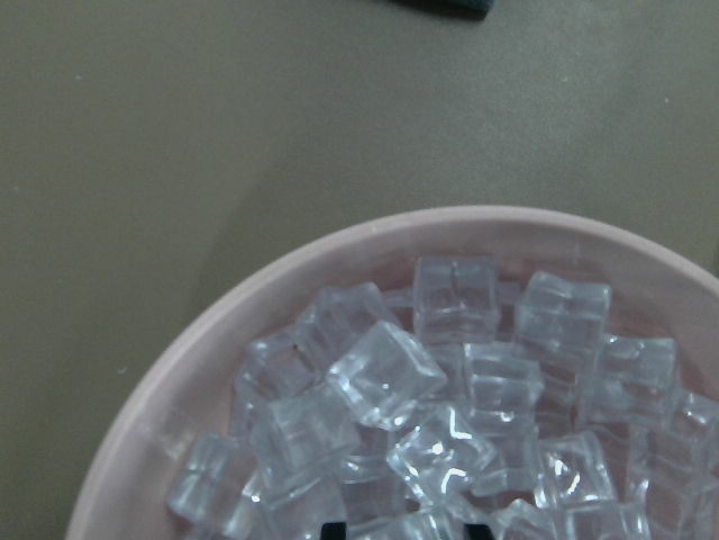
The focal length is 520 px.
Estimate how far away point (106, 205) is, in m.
0.22
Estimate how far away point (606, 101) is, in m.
0.23
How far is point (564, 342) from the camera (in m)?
0.15
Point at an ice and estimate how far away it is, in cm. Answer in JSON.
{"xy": [388, 370], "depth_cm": 14.7}
